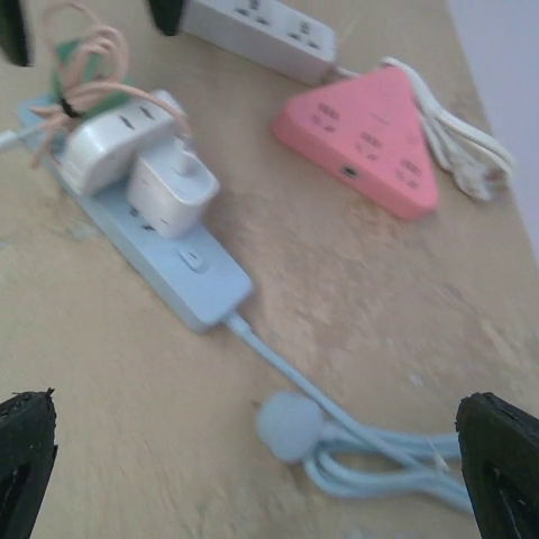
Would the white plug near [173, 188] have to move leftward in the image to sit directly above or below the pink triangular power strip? no
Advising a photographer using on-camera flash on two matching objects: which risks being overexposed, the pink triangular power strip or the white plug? the white plug
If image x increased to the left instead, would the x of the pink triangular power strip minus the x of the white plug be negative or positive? negative
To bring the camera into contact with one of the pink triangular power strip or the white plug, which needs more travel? the pink triangular power strip
